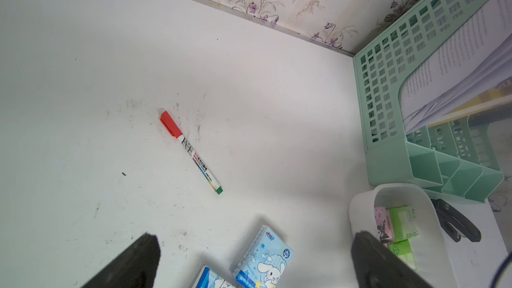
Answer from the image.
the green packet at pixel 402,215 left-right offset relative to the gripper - Right: 27 centimetres.
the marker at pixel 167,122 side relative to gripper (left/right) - Left.
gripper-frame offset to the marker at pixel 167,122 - Left: 13 centimetres, then down: 5 centimetres, then forward: 22 centimetres.
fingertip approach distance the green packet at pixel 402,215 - 21 centimetres.
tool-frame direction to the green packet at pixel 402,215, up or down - Down.
